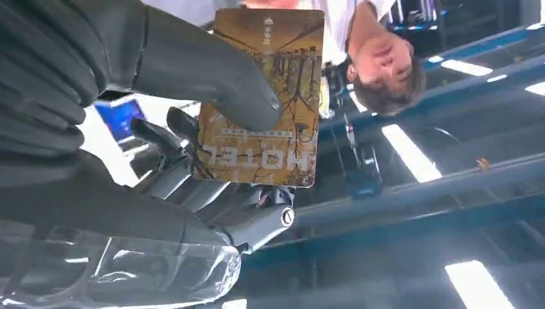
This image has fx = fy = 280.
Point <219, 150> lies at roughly 12.6 centimetres from the camera.
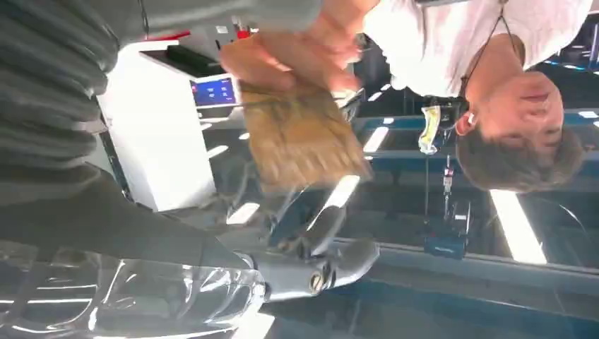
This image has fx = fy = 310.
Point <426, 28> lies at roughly 64.4 centimetres from the camera.
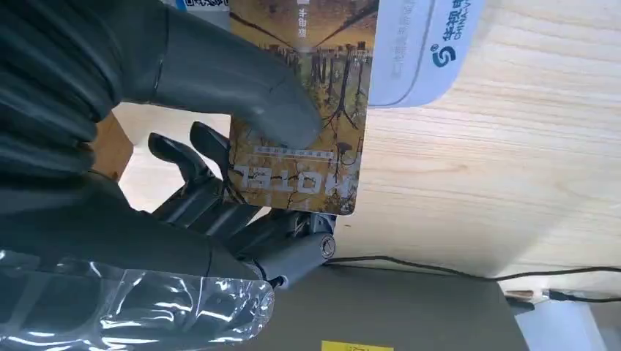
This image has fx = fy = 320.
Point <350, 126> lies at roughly 12.3 centimetres from the camera.
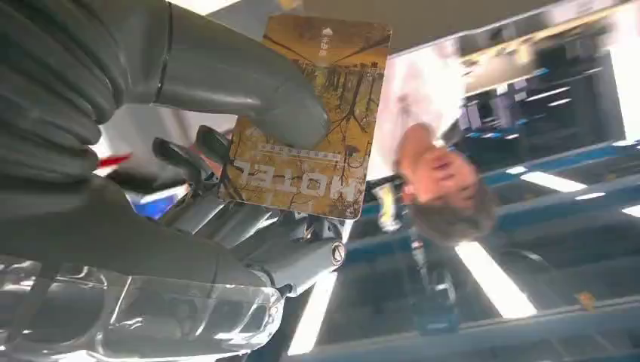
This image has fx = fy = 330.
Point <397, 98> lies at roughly 85.7 centimetres from the camera.
